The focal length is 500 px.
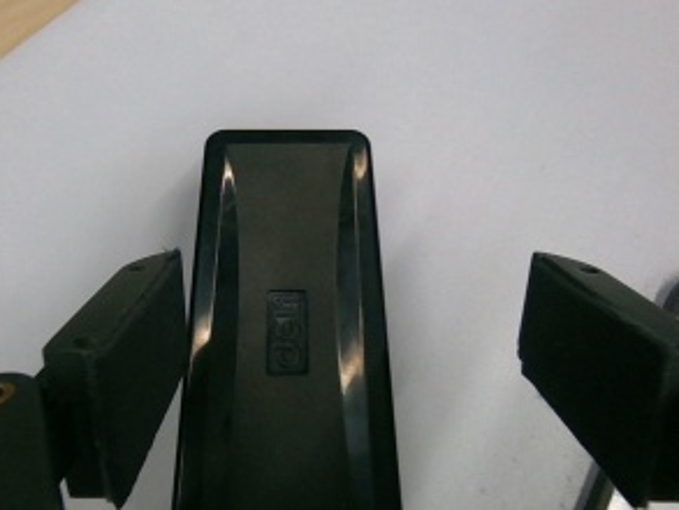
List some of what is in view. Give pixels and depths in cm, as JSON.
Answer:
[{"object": "glossy black block", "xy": [288, 346], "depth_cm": 12.4}]

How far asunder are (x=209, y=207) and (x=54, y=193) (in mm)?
73

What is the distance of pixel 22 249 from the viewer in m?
0.162

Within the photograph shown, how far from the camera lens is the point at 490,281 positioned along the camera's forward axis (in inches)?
6.69

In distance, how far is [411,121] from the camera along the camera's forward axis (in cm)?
19.6

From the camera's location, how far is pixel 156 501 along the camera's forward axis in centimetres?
13.5

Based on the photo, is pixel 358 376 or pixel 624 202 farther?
pixel 624 202

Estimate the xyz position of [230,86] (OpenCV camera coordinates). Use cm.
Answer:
(-4.4, -6.7, 19.7)

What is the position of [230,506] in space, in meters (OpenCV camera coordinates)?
(-0.024, 0.055, 0.109)

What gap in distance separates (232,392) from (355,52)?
0.498 feet

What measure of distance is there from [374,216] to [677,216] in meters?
0.121

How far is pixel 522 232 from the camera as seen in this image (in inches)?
7.04

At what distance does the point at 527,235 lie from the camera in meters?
0.179

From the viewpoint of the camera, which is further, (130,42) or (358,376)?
(130,42)

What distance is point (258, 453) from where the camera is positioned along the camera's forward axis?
4.48 inches

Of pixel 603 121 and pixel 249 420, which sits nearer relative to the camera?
pixel 249 420

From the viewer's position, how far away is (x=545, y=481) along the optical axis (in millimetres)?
145

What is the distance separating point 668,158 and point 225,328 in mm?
179
